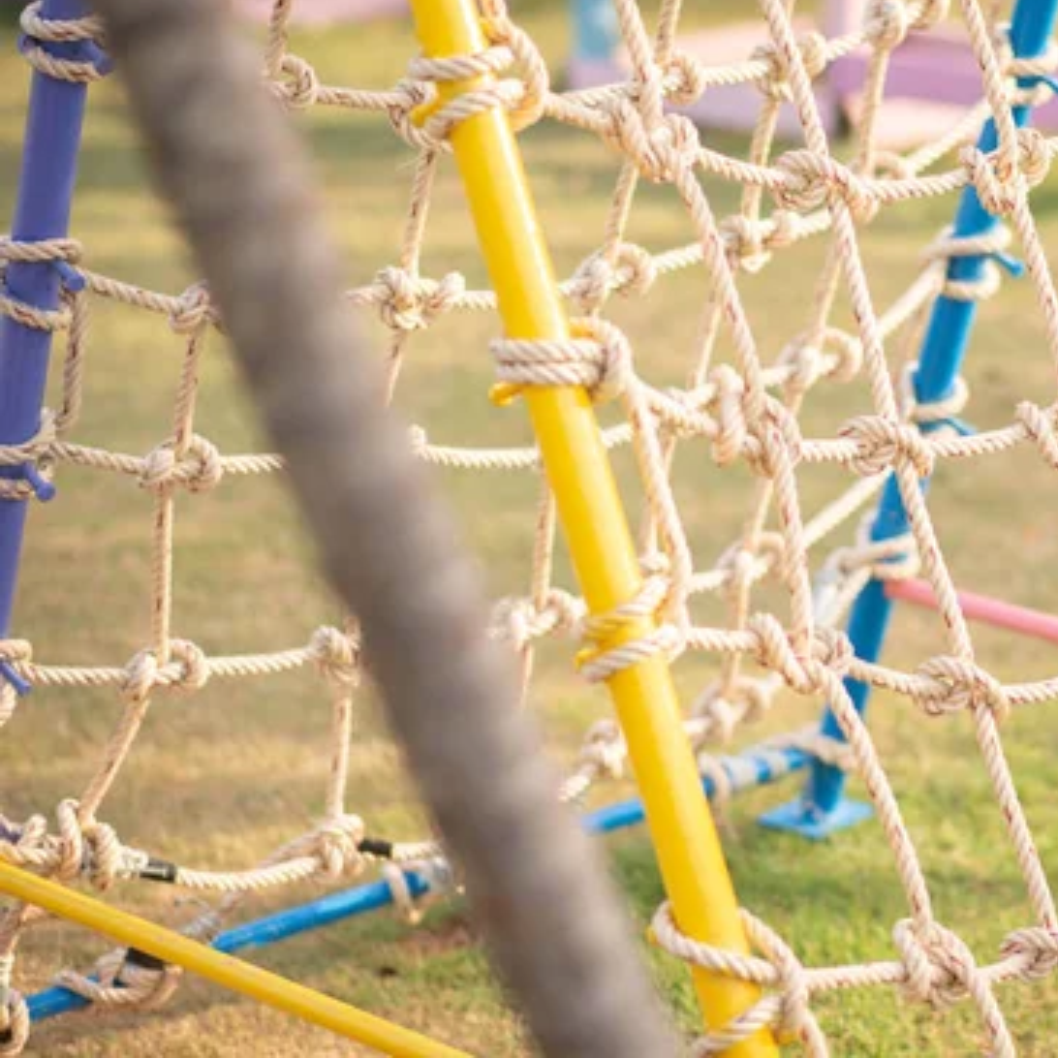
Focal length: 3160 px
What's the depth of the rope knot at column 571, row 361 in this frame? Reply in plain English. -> The depth is 275 centimetres.
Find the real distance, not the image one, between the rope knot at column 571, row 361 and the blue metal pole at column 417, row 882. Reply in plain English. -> Best guess: 106 centimetres.
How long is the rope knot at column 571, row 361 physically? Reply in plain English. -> Approximately 12 centimetres.
